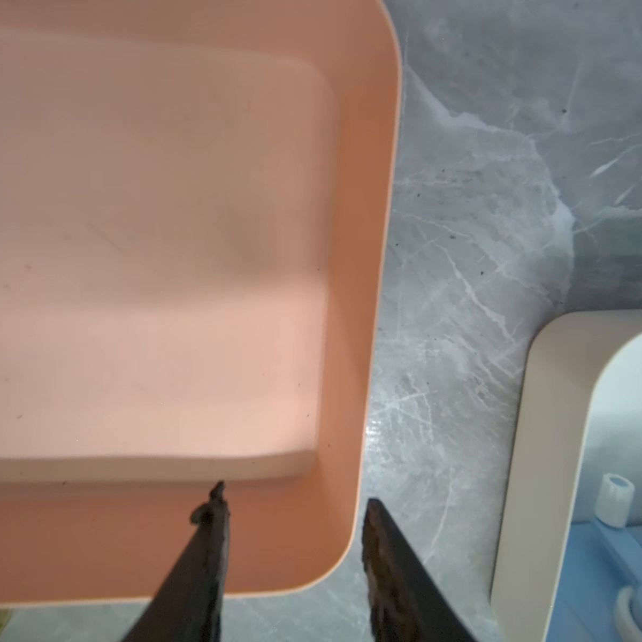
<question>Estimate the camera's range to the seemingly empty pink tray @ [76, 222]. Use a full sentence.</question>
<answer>The distance from the camera to the seemingly empty pink tray @ [76, 222] is 132 mm.</answer>
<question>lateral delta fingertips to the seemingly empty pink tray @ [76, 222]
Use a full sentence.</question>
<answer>To line the gripper up with the seemingly empty pink tray @ [76, 222], it needs to move 82 mm left.</answer>
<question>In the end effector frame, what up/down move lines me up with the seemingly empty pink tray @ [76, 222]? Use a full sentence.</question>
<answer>Viewed through the wrist-mounted camera, the seemingly empty pink tray @ [76, 222] is displaced vertically from the gripper's boresight by 57 mm up.</answer>
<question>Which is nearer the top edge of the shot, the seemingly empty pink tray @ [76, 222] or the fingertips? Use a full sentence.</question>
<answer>The seemingly empty pink tray @ [76, 222] is closer to the top edge than the fingertips.</answer>
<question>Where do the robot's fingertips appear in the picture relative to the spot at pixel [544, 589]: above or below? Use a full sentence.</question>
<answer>In the picture, the robot's fingertips are above the spot at pixel [544, 589].</answer>
